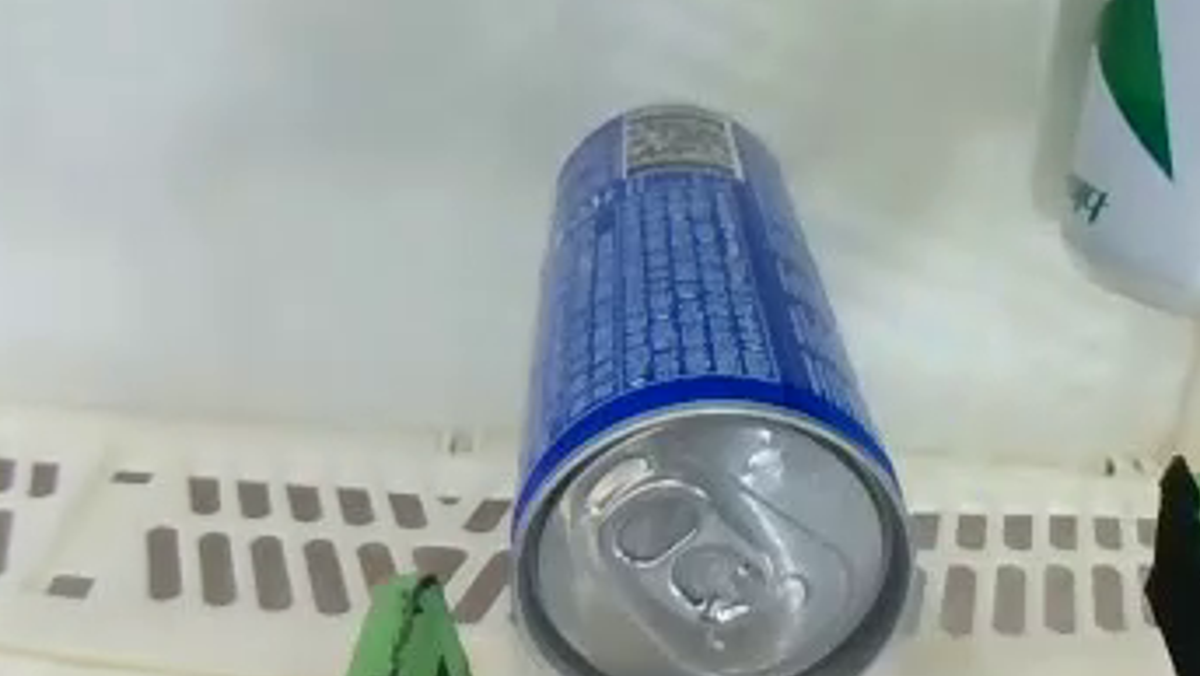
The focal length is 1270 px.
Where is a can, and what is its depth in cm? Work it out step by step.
Position in the image: (711, 537)
Edges: (526, 416), (869, 416)
Size in pixels = 869 - 526 = 343 px
Physical size ~ 4.6 cm
Distance from the camera = focal length * physical size / size in pixels = 1270 * 4.6 / 343 = 17.0 cm
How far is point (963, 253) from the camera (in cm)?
28.4
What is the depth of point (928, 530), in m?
0.27
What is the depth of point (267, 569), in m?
0.23
